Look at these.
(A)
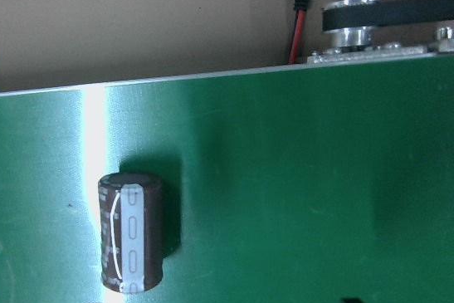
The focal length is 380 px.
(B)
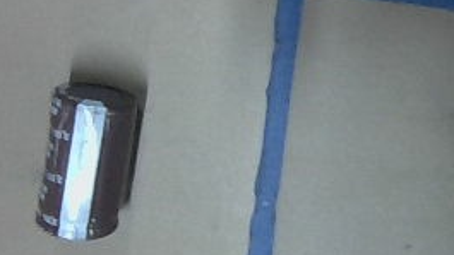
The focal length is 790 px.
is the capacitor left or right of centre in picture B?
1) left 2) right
1
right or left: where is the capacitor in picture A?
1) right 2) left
2
